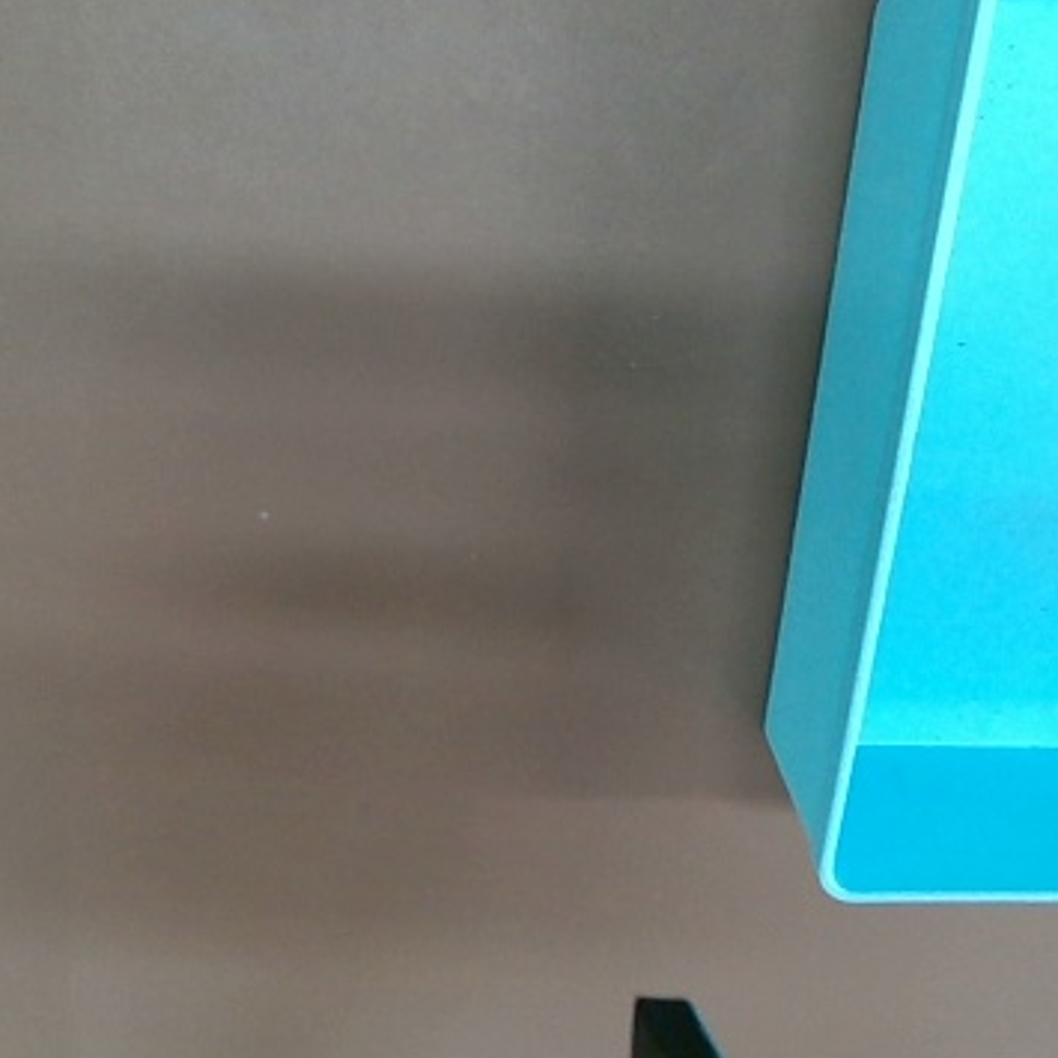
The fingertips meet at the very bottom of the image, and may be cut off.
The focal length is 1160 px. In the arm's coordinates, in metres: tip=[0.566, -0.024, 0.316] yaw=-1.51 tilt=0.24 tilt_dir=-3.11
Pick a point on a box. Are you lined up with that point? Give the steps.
Box: pixel (1050, 678)
Where the gripper would land: (348, 478)
Offset right in the picture ≈ 0.298 m
Offset up in the picture ≈ -0.089 m
Picture right, in the arm's axes = (cos(yaw), sin(yaw)) = (cos(-1.51), sin(-1.51)) = (0.061, -0.998)
Picture up, in the arm's axes = (-sin(yaw), cos(yaw)) = (0.998, 0.061)
Move = offset right × picture right + offset up × picture up = 0.298 × (0.061, -0.998) + (-0.089) × (0.998, 0.061) = (-0.071, -0.303) m
Goal = tip + move = (0.566, -0.024) + (-0.071, -0.303) = (0.495, -0.327) m
Distance to move = √((-0.071)² + (-0.303)²) = 0.311 m
Lined up (within 0.02 m)? 0.311 ≥ 0.02, so no
